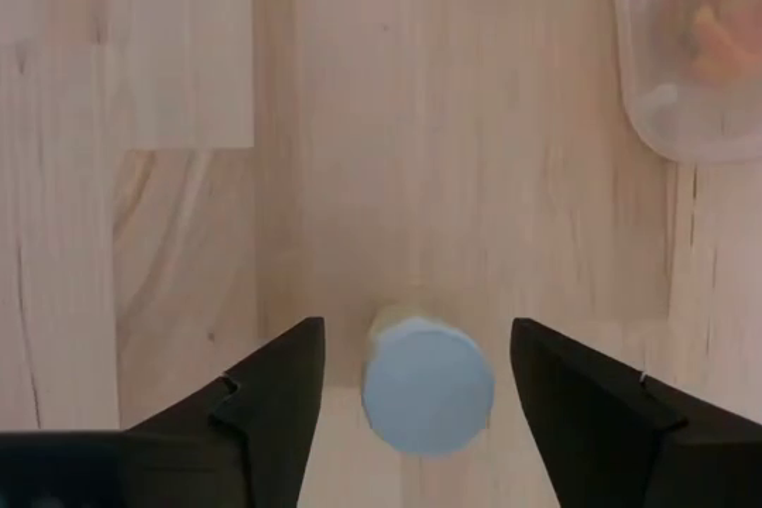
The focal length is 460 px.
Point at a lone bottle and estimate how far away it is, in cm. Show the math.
Pixel: (426, 384)
Edge pixels: (362, 374), (493, 389)
Size in pixels = sqrt((493 - 362)**2 + (389 - 374)**2) = 132 px
Real size ~ 2.6 cm
Distance = focal length * real size / size in pixels = 460 * 2.6 / 132 = 9.1 cm
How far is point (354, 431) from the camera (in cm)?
15.2
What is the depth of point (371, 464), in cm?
15.3
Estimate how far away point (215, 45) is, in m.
0.150
